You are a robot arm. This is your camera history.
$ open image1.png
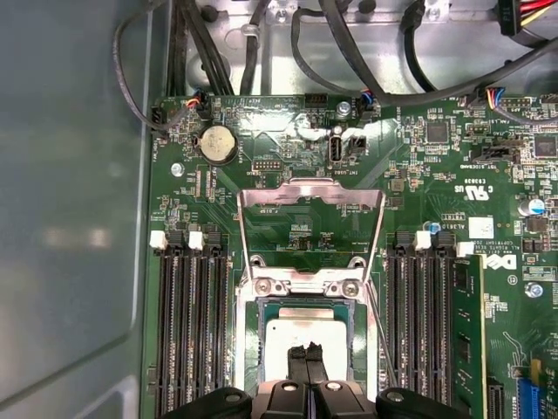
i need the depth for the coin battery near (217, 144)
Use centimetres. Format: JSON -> {"result_cm": 19.2}
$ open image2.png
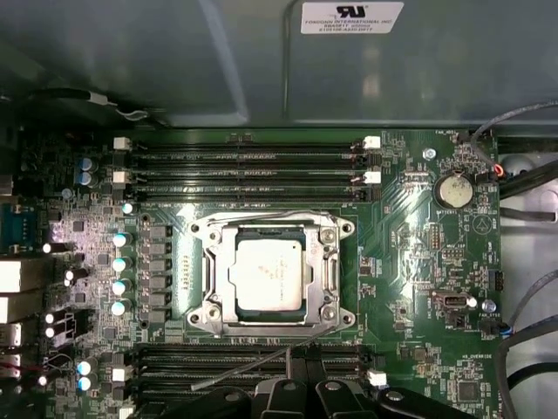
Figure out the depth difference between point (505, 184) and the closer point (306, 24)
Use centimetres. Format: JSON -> {"result_cm": 11.1}
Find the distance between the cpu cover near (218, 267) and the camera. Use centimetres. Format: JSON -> {"result_cm": 20.9}
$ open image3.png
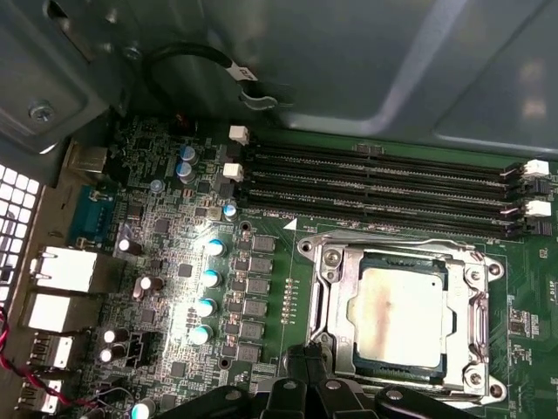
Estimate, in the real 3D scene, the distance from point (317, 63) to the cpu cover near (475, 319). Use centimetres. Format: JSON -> {"result_cm": 13.6}
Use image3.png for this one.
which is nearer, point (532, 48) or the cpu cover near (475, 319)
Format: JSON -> {"result": "point (532, 48)"}
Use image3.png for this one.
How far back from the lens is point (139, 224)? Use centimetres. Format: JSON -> {"result_cm": 17.9}
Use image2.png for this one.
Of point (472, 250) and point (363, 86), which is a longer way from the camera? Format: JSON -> {"result": "point (472, 250)"}
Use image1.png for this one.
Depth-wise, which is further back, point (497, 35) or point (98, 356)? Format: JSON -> {"result": "point (497, 35)"}
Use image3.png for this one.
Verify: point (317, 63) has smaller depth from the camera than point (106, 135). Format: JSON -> {"result": true}
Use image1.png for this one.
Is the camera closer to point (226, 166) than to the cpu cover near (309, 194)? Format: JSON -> {"result": false}
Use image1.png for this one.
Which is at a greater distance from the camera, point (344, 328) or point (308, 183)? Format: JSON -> {"result": "point (344, 328)"}
